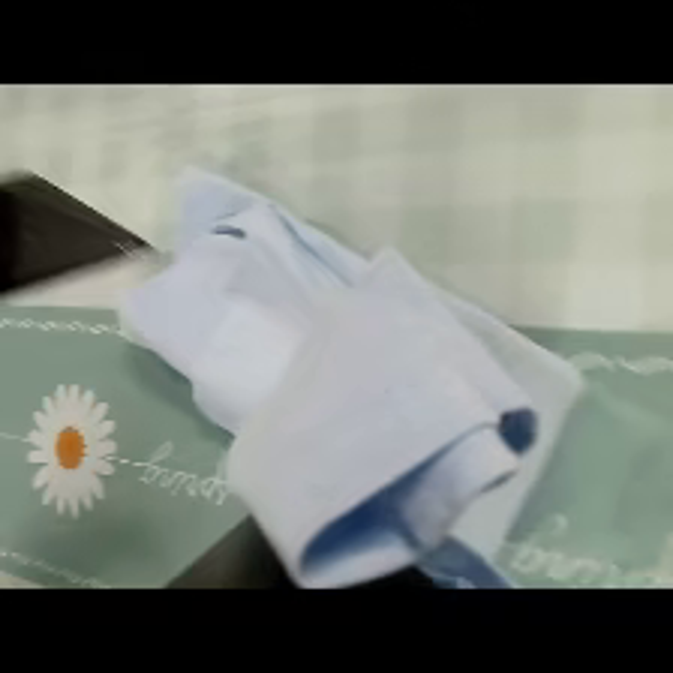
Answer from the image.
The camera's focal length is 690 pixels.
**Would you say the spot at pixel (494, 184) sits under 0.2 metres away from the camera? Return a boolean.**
false

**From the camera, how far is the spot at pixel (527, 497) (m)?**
0.416 metres

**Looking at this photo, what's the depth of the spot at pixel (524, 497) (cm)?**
41.6 centimetres

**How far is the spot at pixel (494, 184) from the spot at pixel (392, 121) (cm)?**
9.3 centimetres

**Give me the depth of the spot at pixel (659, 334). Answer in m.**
0.387 metres

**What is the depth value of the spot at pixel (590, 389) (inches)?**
15.9 inches

